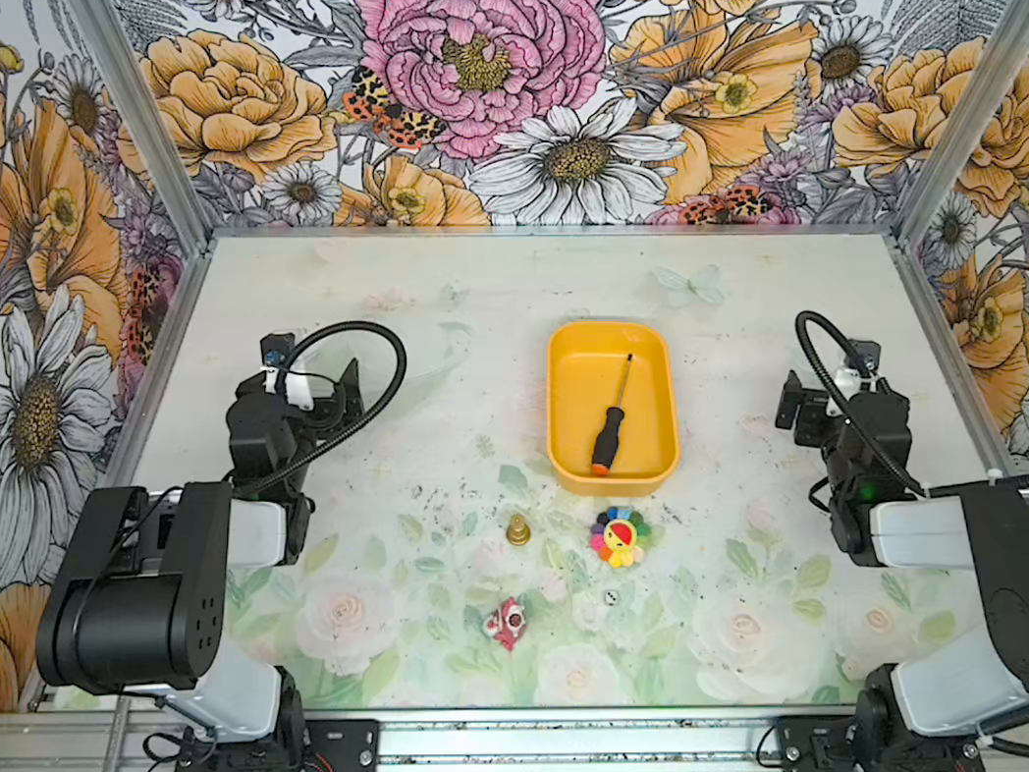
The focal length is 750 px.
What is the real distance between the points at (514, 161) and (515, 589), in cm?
63.5
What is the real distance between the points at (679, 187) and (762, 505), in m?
0.521
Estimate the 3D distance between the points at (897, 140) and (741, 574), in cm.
70.6
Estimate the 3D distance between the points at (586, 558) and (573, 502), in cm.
7.2
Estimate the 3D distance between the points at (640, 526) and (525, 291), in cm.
41.0
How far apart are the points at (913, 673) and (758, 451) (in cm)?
37.1
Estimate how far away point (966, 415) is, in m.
1.046
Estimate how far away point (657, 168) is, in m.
1.188
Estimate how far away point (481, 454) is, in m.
0.980
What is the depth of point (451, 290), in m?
1.163
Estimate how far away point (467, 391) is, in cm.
104.3
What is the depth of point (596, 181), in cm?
120.3
